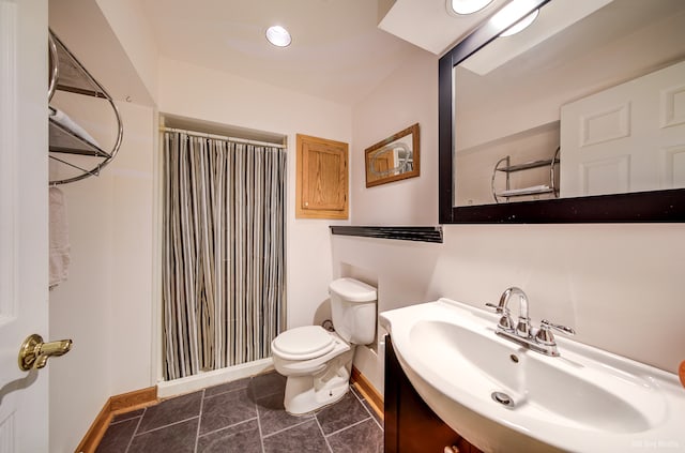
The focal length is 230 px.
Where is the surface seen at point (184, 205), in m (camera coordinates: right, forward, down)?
(-1.13, 1.65, -0.15)

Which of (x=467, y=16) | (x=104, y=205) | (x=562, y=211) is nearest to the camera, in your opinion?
(x=562, y=211)

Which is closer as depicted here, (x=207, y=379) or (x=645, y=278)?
(x=645, y=278)

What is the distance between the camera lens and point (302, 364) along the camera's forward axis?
1388mm

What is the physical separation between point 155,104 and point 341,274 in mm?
1770

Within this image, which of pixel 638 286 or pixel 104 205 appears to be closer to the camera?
pixel 638 286

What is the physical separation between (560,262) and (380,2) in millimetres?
1220

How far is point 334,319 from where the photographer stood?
5.51ft

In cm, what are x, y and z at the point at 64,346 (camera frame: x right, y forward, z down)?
(-58, 48, 25)

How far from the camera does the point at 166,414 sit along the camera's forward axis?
144 cm

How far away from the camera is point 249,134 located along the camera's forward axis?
6.27 feet

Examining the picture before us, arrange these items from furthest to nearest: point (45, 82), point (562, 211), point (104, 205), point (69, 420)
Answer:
1. point (104, 205)
2. point (69, 420)
3. point (562, 211)
4. point (45, 82)

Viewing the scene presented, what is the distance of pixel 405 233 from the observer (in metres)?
1.22

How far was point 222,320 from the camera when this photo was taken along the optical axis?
1.76 m

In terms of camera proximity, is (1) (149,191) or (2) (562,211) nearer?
(2) (562,211)

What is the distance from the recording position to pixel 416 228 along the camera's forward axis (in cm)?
115

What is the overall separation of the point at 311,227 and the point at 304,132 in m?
0.81

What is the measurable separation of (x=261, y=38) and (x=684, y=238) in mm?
1933

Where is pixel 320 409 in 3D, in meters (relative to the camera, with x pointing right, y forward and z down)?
(-0.14, 1.50, 1.19)

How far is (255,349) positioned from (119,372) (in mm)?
819

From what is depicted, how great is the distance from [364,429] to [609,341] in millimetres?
1286

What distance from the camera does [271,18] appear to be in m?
1.26

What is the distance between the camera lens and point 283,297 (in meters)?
1.95
